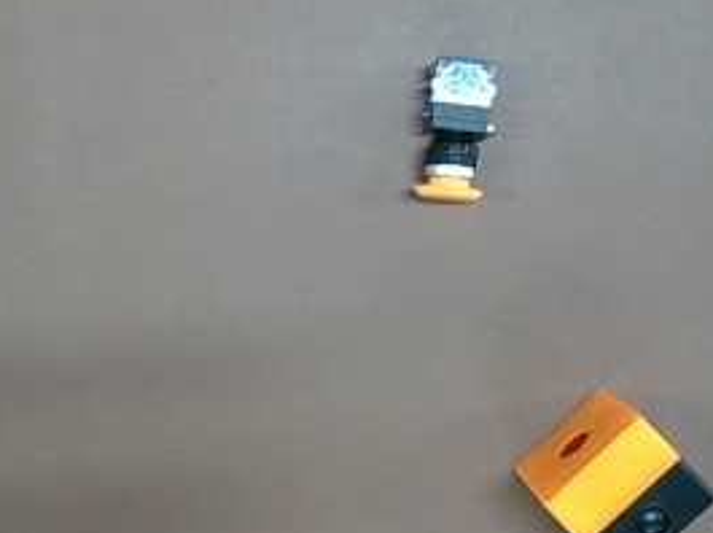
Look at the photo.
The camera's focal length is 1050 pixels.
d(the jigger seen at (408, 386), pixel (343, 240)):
can't see any jigger
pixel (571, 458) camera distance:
59.8 centimetres
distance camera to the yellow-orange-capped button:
59.0 centimetres
